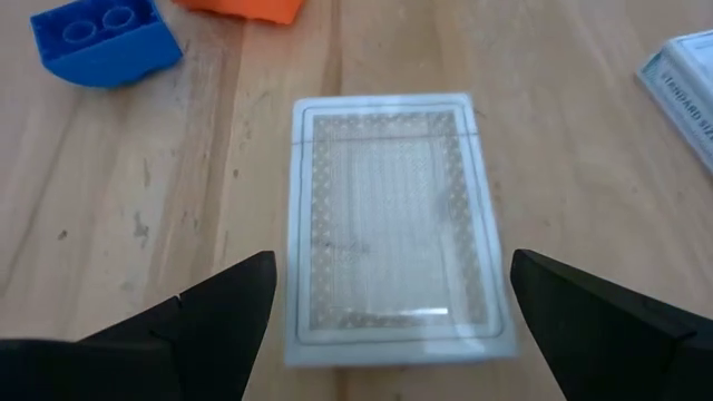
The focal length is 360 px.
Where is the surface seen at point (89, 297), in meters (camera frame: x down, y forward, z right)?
(0.033, 0.123, -0.093)

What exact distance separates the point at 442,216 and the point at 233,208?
0.077 m

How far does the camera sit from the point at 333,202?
0.380ft

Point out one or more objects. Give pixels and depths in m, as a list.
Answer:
- pale card box (389, 227): 0.112 m
- blue studded brick (105, 45): 0.141 m

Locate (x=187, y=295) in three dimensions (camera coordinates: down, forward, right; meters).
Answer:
(0.019, 0.074, -0.035)

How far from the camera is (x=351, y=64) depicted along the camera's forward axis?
16.4 centimetres

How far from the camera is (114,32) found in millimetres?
147

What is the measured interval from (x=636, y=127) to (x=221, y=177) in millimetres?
171

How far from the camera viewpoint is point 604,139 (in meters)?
0.145

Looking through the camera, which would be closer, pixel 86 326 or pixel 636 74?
pixel 86 326

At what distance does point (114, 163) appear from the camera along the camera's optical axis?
0.476 ft

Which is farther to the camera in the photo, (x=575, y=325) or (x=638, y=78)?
(x=638, y=78)

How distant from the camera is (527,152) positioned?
144 mm

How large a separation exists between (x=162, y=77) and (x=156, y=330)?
14.1 cm

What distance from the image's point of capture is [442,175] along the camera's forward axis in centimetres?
11.9

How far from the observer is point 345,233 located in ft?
0.365

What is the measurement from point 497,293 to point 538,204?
0.049 metres
